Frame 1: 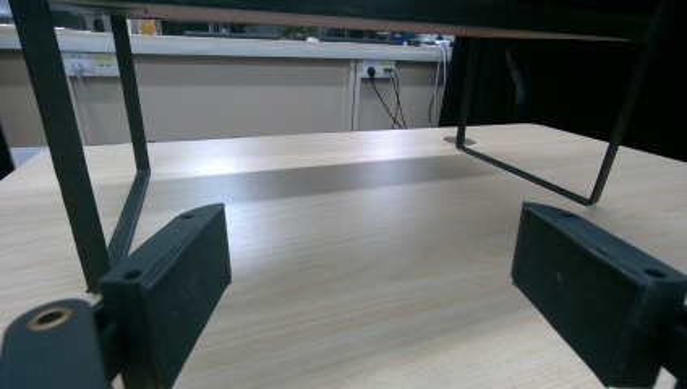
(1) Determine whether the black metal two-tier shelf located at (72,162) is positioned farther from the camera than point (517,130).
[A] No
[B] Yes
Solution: [A] No
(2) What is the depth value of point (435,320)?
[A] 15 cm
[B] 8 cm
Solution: [A] 15 cm
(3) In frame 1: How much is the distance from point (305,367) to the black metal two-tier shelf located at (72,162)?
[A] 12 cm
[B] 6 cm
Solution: [A] 12 cm
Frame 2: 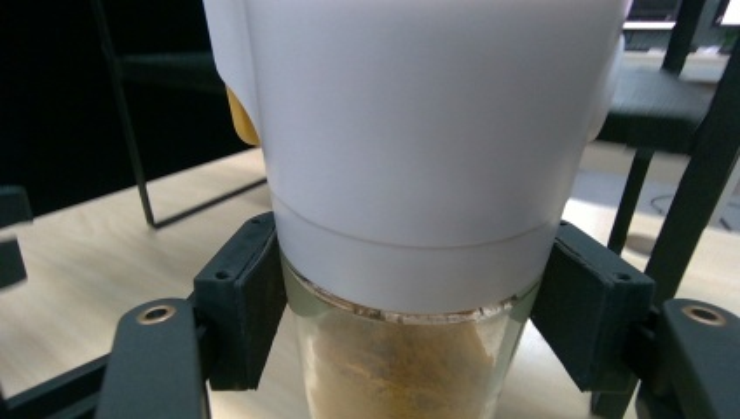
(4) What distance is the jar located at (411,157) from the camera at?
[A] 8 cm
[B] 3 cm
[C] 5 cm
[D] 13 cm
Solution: [C] 5 cm
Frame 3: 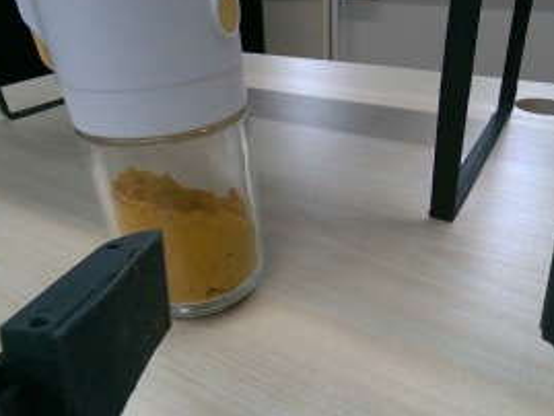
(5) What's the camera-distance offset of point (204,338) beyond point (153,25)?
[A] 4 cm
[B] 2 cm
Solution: [A] 4 cm
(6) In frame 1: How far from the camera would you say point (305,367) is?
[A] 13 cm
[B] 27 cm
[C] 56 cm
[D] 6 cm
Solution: [A] 13 cm
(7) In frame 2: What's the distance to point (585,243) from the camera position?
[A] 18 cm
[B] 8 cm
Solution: [B] 8 cm
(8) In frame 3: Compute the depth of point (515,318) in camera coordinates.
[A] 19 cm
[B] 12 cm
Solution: [A] 19 cm
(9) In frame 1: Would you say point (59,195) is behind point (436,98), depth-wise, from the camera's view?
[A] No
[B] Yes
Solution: [A] No
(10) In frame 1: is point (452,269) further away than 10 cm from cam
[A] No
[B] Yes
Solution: [B] Yes
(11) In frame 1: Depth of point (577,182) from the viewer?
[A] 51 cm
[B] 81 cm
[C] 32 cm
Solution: [C] 32 cm
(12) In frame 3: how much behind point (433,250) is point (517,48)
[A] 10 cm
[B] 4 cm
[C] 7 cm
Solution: [A] 10 cm
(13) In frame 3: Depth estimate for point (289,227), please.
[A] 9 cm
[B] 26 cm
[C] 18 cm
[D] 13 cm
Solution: [B] 26 cm
